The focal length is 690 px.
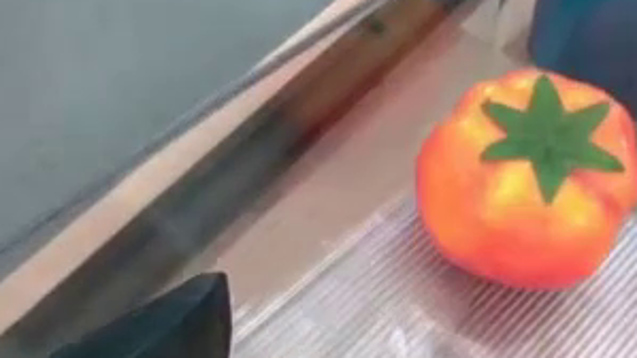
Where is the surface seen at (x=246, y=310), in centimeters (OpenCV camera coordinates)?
(-2.6, 4.9, 25.8)

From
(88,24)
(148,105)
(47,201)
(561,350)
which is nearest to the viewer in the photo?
(561,350)

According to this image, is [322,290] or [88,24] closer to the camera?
[322,290]

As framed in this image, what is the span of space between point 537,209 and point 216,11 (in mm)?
1347

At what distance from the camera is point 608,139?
8.71 inches

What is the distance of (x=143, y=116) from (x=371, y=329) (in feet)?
3.79

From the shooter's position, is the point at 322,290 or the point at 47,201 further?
the point at 47,201

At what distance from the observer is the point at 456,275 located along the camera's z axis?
0.26 meters

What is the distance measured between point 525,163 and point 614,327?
0.277 ft

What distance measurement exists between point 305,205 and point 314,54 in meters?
0.07

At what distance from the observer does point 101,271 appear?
25.2 centimetres

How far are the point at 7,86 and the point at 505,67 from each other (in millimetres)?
1269

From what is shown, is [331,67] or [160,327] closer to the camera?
[160,327]

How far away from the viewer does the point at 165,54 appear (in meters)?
1.42

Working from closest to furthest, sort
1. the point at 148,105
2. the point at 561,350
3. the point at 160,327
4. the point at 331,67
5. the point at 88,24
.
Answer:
the point at 160,327
the point at 561,350
the point at 331,67
the point at 148,105
the point at 88,24

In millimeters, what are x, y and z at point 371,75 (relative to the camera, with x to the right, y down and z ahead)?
(24, -46, 310)

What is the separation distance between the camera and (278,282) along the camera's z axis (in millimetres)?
263

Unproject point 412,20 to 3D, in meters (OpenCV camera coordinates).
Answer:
(0.044, -0.074, 0.322)

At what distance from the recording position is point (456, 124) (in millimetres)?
233

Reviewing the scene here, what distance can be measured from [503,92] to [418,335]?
0.09 meters

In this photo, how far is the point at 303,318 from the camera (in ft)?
0.84

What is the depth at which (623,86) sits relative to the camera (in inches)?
11.55

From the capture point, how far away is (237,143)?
0.28 meters
